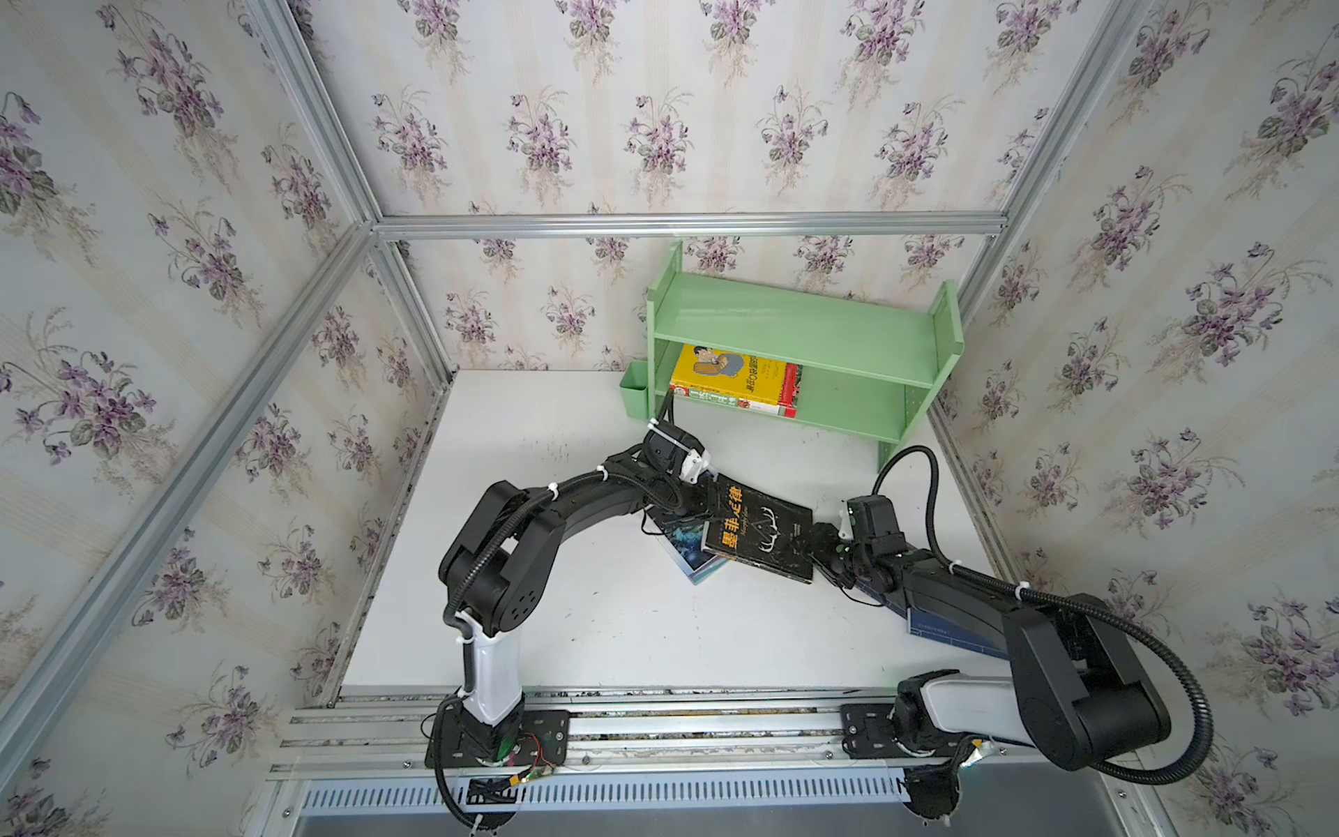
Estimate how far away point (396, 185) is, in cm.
97.1
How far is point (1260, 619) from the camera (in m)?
0.60
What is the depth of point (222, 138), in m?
0.66
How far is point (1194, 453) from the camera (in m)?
0.67
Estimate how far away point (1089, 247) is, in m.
0.84
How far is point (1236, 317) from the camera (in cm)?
62.7
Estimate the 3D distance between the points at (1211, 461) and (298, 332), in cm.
124.9
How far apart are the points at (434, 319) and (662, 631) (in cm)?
84.9
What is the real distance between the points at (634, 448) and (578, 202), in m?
0.54
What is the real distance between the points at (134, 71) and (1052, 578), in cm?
146.4
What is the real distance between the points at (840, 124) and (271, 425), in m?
1.04
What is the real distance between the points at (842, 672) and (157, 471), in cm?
96.3
